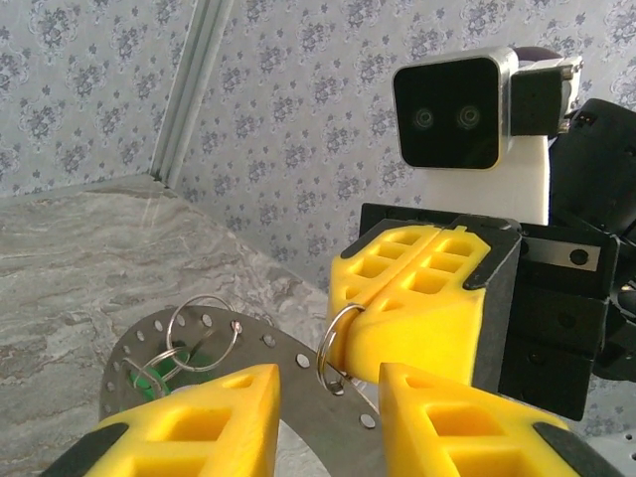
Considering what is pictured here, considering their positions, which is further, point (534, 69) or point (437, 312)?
point (534, 69)

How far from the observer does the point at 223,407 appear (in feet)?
0.231

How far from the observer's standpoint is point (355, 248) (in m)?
0.138

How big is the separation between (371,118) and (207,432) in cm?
63.8

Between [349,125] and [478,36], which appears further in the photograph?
[349,125]

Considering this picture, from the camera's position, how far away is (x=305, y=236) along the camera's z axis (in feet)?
2.490

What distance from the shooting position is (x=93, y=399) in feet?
1.185

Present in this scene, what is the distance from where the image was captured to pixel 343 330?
10.3 cm

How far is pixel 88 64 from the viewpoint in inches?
22.01

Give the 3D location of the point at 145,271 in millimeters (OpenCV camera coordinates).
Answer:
(-243, 45, 532)

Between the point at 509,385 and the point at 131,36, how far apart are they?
688 millimetres

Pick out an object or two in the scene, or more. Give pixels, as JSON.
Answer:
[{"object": "grey keyring", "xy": [298, 383]}]

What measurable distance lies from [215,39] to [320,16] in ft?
0.666

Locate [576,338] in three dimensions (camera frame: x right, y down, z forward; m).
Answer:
(0.092, 0.036, 0.139)

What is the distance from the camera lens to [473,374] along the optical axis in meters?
0.108

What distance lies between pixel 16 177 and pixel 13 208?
6.1 centimetres

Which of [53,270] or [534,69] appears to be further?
[53,270]

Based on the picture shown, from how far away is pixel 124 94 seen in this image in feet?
2.116
